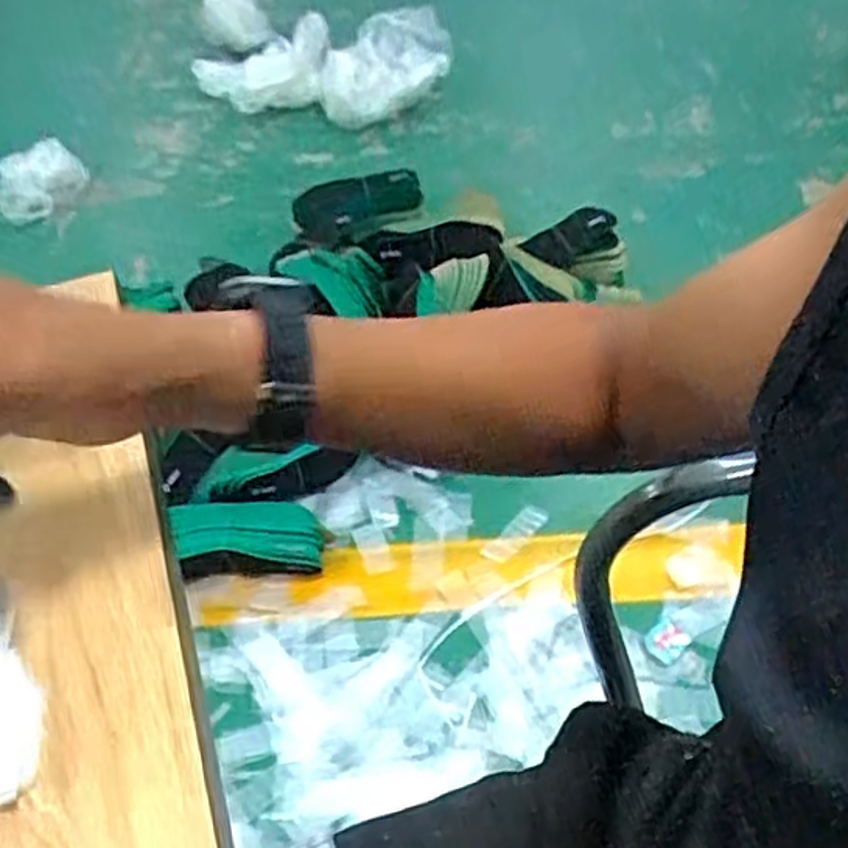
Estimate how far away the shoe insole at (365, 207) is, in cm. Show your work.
Endpoints: (293, 223), (421, 189)
Real span ≈ 24.9 cm
Span in pixels = √((421 - 293)² + (223 - 189)²) = 132 px
Focal length ≈ 900 px
Distance from the camera = focal length × real span / span in pixels = 900 × 24.9 / 132 = 169.8 cm
